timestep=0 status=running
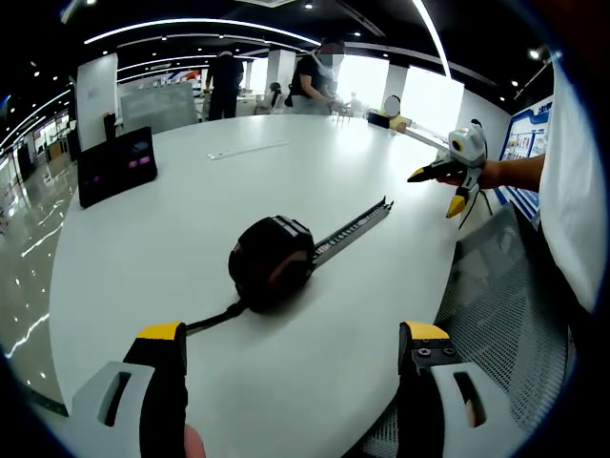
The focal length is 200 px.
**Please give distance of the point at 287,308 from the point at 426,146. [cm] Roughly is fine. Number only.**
184

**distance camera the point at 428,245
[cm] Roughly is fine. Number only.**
33

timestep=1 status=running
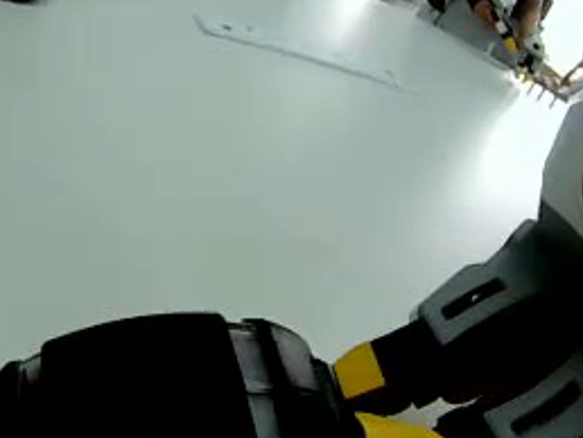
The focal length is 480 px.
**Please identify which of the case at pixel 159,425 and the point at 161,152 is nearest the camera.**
case at pixel 159,425

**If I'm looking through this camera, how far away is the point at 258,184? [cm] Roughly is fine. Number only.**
30

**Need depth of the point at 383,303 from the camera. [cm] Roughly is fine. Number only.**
27

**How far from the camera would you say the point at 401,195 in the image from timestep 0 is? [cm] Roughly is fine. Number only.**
48

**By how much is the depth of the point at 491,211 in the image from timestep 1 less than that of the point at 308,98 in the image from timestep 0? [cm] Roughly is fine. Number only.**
100

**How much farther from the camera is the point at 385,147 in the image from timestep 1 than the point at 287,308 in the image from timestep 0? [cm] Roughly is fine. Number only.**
22

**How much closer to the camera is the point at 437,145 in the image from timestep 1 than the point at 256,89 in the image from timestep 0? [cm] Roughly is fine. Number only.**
441

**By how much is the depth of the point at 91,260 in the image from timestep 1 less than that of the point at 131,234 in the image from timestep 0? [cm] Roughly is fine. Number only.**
5

